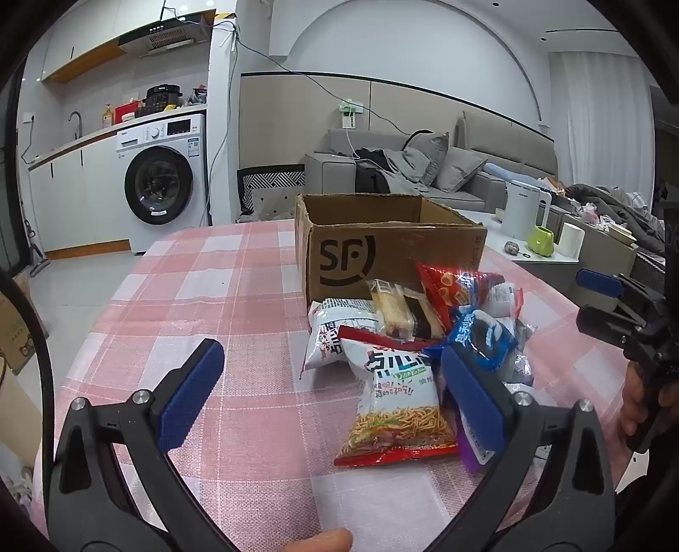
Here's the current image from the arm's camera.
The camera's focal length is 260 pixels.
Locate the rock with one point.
Not visible.
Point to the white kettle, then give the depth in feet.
(524, 210), 3.4 feet
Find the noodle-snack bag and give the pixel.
(395, 404)
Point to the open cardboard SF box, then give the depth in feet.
(382, 251), 1.0 feet
